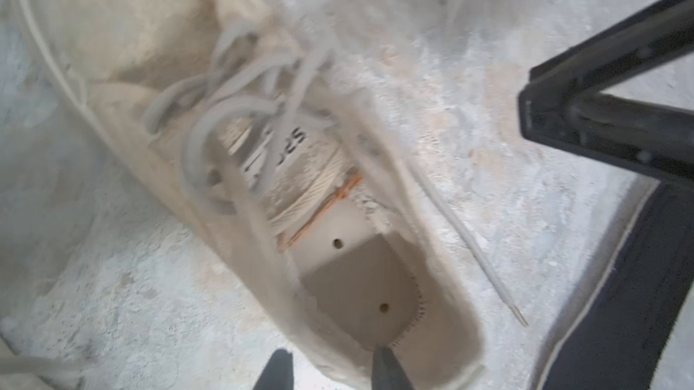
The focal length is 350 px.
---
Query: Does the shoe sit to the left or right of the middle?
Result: right
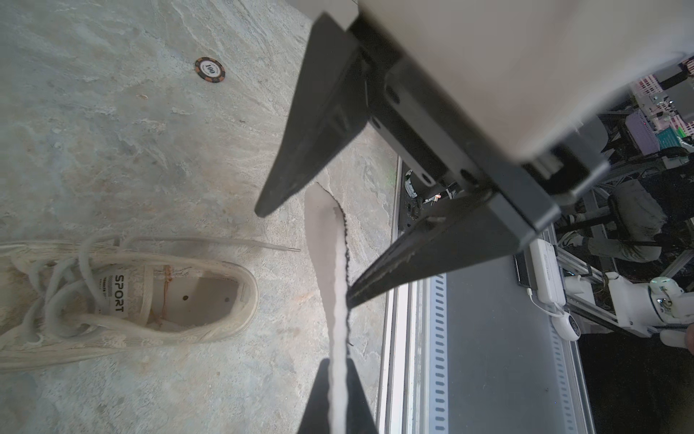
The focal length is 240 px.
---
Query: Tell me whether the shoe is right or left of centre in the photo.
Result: left
